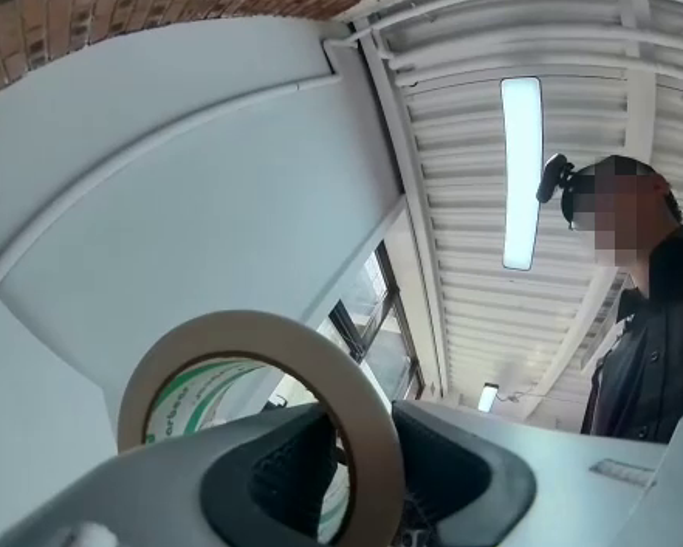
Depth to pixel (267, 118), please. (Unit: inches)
33.2 in
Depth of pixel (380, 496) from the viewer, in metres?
0.061 m
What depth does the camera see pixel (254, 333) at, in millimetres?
85 mm
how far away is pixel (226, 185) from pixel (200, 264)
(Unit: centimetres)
28.6 cm
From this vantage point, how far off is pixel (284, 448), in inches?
2.3 in
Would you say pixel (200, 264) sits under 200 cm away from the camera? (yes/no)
Yes
